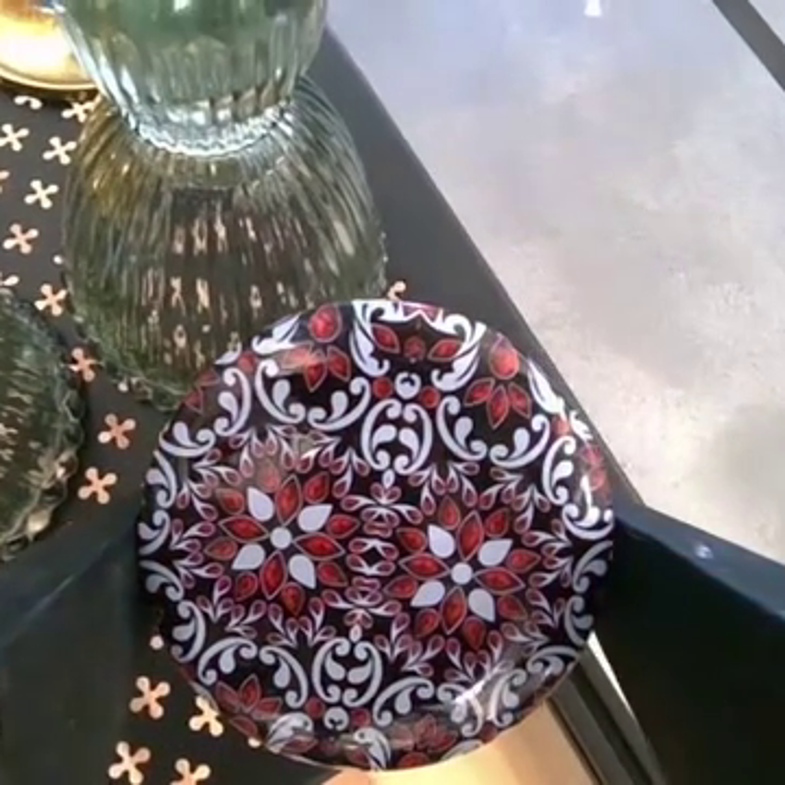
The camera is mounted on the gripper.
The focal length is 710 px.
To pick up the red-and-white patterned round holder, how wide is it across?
about 59 mm
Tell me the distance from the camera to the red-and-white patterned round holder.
about 91 mm
